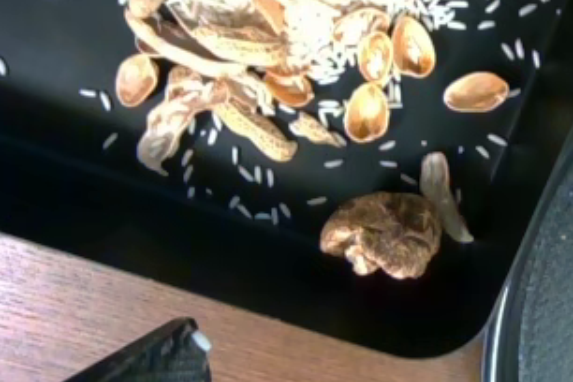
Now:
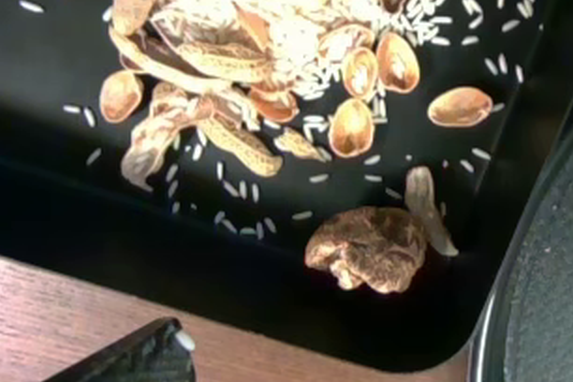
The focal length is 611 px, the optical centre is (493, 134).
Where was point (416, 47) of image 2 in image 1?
[432, 32]
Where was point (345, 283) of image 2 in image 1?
[360, 269]
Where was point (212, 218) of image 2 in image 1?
[227, 202]
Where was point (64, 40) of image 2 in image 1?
[80, 24]
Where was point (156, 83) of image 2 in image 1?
[171, 67]
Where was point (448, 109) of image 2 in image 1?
[464, 94]
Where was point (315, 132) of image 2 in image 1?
[330, 116]
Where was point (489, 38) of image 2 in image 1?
[506, 22]
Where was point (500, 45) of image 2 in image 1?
[517, 30]
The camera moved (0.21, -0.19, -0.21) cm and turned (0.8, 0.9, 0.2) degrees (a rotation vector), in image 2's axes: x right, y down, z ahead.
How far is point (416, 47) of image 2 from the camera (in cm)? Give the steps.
Same point in image 1: (432, 32)
Lens distortion: small
With the camera's turn undone = (432, 32) rotated by (-0.8, -0.9, -0.2) degrees = (422, 41)
Shift in x = 422 − 416 = 6 px, too small to triangulate
Depth by eye ≈ 20.9 cm
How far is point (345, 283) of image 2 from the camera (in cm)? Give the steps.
Same point in image 1: (360, 269)
Lens distortion: small
With the camera's turn undone = (360, 269) rotated by (-0.8, -0.9, -0.2) degrees = (350, 279)
Shift in x = 350 − 345 = 5 px, too small to triangulate
Depth by eye ≈ 19.8 cm
